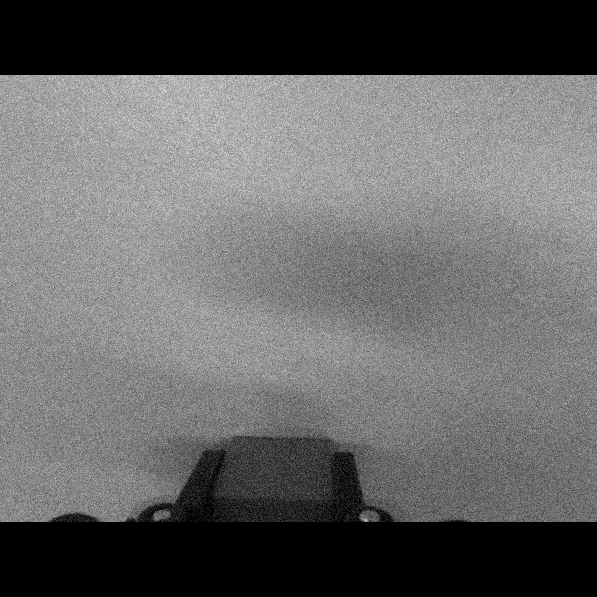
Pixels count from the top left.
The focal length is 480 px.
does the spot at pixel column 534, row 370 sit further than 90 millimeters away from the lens yes
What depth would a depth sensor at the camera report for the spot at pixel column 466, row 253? 142 millimeters
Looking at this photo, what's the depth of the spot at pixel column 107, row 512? 167 millimeters
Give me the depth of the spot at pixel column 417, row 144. 136 millimeters
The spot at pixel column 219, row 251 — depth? 146 millimeters
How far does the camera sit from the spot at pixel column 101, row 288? 151 millimeters
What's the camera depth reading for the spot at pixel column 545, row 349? 146 millimeters
